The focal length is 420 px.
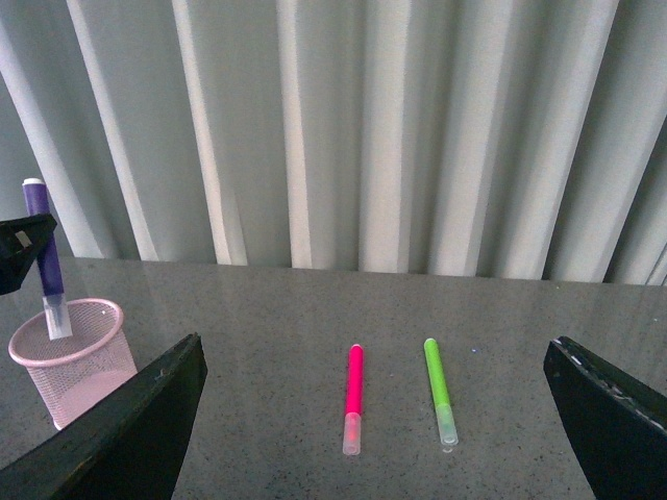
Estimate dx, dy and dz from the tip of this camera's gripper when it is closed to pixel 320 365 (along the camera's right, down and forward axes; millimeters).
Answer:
(-23, 103, 372)

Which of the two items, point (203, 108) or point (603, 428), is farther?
point (203, 108)

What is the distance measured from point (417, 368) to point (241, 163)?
375 mm

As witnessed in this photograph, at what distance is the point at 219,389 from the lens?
1.449 feet

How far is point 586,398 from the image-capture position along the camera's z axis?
84mm

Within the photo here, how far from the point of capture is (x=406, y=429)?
39.4 centimetres

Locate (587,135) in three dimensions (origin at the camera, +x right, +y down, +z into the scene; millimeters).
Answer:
(338, -159, 549)

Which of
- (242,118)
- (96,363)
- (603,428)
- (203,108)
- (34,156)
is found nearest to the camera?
(603,428)

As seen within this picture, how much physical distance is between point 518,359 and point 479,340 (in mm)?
50

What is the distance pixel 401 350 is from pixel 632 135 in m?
0.396

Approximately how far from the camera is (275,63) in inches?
21.39

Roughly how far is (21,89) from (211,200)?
0.273 meters

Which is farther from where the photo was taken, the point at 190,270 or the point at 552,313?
the point at 190,270

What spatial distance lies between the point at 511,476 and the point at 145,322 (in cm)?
45.6

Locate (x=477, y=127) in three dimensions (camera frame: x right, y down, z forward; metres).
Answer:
(0.185, -0.164, 0.532)

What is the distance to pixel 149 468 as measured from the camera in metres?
0.077

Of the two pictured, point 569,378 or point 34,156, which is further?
point 34,156

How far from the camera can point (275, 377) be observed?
456mm

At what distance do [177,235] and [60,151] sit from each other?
0.203 metres

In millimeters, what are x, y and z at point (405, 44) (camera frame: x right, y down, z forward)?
(86, -252, 492)

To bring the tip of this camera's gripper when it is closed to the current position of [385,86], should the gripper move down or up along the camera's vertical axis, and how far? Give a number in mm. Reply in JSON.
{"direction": "up", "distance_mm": 236}

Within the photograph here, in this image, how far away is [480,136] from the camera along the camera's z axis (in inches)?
21.09

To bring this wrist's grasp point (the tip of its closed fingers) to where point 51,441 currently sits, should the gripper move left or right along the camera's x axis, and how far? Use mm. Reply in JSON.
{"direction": "left", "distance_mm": 53}

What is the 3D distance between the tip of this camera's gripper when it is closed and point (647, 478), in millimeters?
57

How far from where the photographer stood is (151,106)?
0.569 metres

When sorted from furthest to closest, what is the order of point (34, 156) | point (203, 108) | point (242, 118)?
point (34, 156)
point (242, 118)
point (203, 108)

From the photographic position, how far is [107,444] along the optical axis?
2.58 inches
